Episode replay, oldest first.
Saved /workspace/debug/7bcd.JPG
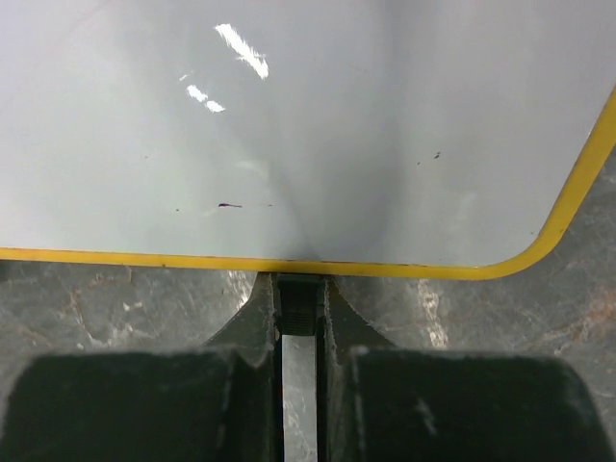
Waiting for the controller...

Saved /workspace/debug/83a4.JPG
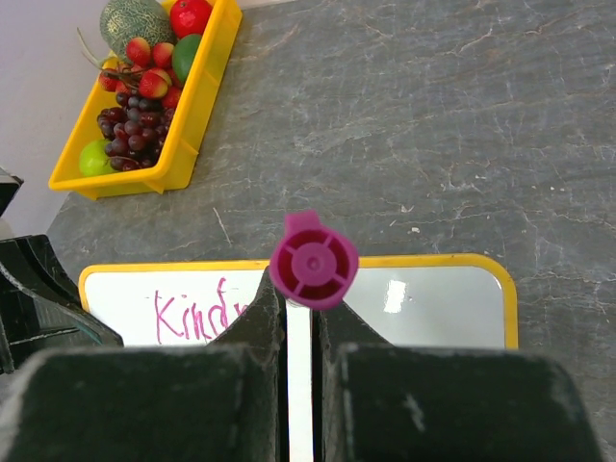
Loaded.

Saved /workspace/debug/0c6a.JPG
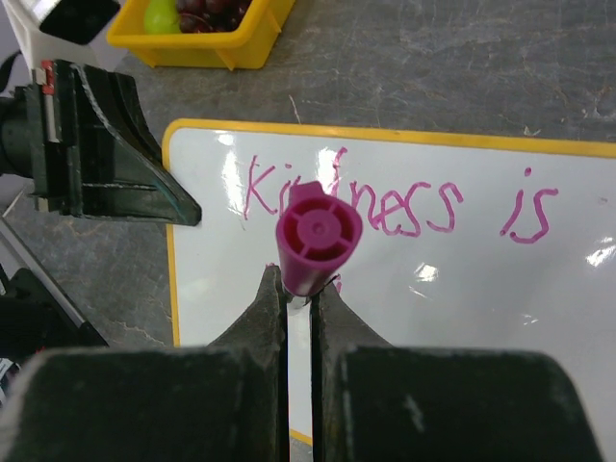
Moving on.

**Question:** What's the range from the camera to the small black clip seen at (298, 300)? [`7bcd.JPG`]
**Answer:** The small black clip seen at (298, 300) is at a depth of 13.1cm.

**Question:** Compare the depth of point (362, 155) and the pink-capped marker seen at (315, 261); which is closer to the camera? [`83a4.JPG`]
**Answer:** Between point (362, 155) and the pink-capped marker seen at (315, 261), the one that comes first in depth is the pink-capped marker seen at (315, 261).

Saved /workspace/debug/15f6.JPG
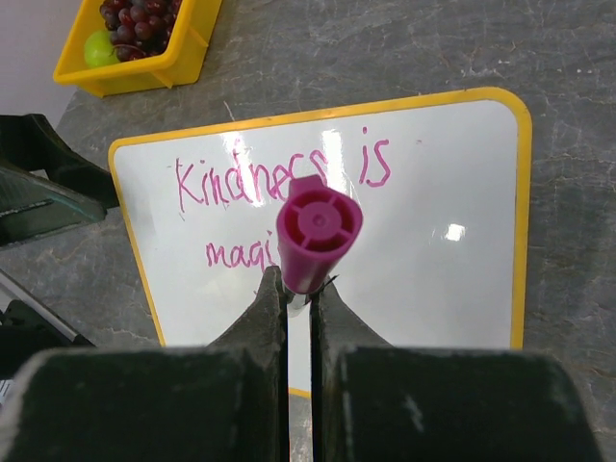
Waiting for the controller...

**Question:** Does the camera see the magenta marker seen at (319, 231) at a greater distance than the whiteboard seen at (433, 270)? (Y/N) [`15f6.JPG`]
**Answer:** N

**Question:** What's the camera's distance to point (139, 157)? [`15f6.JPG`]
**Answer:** Point (139, 157) sits 28.7cm from the camera.

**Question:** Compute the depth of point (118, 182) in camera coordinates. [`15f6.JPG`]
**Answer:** The camera is separated from point (118, 182) by 30.5cm.

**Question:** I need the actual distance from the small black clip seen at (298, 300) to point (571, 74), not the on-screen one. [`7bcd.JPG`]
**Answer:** Straight-line distance, the small black clip seen at (298, 300) to point (571, 74): 10.2cm.

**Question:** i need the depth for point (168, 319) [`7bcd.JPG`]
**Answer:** The camera sees point (168, 319) at a depth of 16.4cm.

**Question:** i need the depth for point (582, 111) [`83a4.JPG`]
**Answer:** In camera coordinates, point (582, 111) has a depth of 32.9cm.

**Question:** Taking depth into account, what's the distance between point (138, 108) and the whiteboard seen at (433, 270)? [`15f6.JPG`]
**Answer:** The actual distance between point (138, 108) and the whiteboard seen at (433, 270) is close to 49.6cm.

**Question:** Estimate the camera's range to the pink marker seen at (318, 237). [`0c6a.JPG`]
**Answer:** The pink marker seen at (318, 237) is at a depth of 6.3cm.

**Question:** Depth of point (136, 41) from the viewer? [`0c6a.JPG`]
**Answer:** The photo places point (136, 41) at a depth of 47.1cm.

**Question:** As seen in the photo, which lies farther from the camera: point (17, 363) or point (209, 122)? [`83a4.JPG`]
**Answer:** Of point (17, 363) and point (209, 122), the more distant from the viewpoint is point (209, 122).

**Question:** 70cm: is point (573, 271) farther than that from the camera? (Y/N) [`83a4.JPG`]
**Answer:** N

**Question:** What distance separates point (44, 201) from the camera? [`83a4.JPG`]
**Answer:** Seen from the camera, point (44, 201) lies at a depth of 67.0cm.

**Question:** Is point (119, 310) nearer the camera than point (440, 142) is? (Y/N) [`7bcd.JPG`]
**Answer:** N

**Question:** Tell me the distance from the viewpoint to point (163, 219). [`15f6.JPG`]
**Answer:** Looking through the camera, point (163, 219) is about 29.6cm away.

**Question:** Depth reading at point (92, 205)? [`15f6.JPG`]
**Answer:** The depth of point (92, 205) is 29.6cm.

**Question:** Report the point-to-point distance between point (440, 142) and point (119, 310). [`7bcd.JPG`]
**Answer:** The direct distance between point (440, 142) and point (119, 310) works out to 14.8cm.

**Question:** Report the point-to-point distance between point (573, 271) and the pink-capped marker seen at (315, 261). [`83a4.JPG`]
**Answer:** Measured point to point, point (573, 271) and the pink-capped marker seen at (315, 261) are 28.7cm apart.

